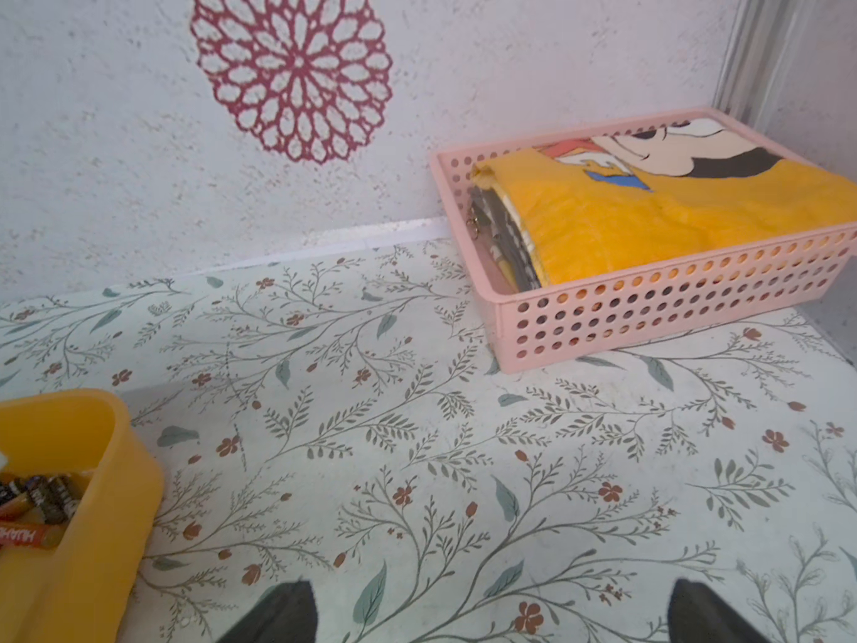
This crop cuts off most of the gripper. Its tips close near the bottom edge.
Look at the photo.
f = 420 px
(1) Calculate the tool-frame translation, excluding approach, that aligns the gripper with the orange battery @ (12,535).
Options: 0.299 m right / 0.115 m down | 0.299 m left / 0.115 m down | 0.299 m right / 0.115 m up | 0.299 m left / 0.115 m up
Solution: 0.299 m left / 0.115 m down
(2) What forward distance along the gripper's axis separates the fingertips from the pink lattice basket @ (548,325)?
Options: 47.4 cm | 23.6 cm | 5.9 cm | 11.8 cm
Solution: 23.6 cm
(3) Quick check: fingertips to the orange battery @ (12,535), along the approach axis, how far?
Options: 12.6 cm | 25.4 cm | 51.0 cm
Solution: 12.6 cm
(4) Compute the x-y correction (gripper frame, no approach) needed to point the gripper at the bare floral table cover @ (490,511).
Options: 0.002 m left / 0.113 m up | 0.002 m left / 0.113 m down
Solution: 0.002 m left / 0.113 m down
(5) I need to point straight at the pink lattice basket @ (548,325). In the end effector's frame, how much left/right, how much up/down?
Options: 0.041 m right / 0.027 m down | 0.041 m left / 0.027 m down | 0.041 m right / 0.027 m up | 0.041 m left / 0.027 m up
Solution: 0.041 m right / 0.027 m down
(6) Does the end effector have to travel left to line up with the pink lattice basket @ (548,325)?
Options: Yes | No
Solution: No
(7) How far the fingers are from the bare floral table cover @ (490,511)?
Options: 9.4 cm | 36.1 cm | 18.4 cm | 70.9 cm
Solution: 18.4 cm
